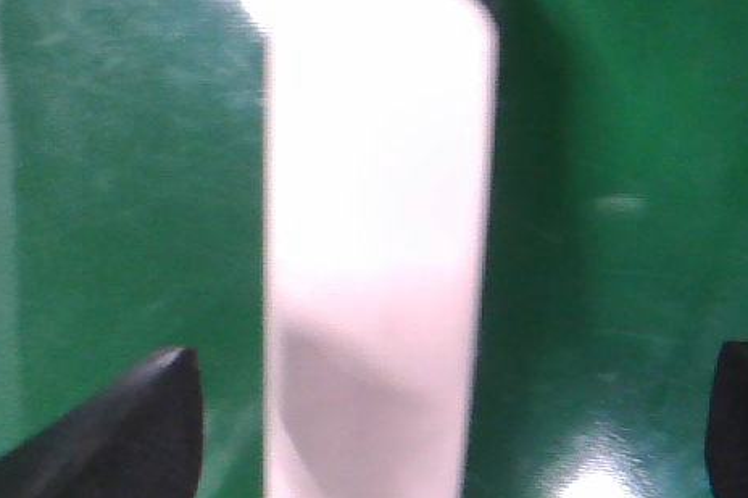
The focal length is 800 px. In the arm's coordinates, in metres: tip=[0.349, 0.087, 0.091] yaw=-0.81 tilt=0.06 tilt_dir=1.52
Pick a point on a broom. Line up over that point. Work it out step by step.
Broom: at (378, 247)
Where the gripper would land: (461, 323)
Offset right in the image: about -0.015 m
Offset up in the image: about 0.014 m
Image right, in the arm's axes = (cos(yaw), sin(yaw)) = (cos(-0.81), sin(-0.81)) = (0.689, -0.724)
Image up, in the arm's axes = (-sin(yaw), cos(yaw)) = (0.724, 0.689)
Move = offset right * image right + offset up * image up = -0.015 * (0.689, -0.724) + 0.014 * (0.724, 0.689) = (0.000, 0.021) m
Target = tip + move = (0.349, 0.087) + (0.000, 0.021) = (0.349, 0.108) m
Distance to move = sqrt(0.000^2 + 0.021^2) = 0.021 m
Lined up to begin with (within 0.02 m)? 0.021 >= 0.02, so no
